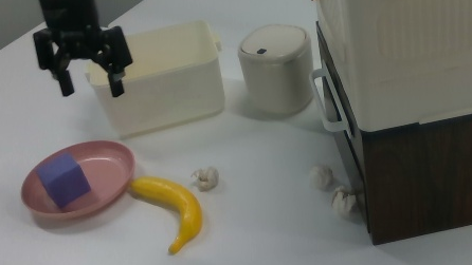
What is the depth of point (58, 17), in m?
0.897
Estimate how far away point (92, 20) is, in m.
0.921
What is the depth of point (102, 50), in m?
0.955
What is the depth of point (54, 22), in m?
0.901
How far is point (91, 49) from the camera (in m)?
0.932
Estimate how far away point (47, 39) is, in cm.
96.2
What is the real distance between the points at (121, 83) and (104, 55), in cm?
4.8
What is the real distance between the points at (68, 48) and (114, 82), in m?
0.085
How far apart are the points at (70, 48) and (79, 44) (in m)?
0.028
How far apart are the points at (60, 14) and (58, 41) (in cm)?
6.6
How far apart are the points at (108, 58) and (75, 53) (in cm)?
4.7
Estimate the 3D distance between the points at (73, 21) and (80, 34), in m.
0.030
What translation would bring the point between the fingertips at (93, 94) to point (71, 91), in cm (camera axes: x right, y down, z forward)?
-4.0, -0.5, 1.8
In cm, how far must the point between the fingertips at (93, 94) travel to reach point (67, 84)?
4.7
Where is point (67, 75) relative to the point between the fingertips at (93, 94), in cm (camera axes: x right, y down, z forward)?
-4.3, -2.9, 0.8
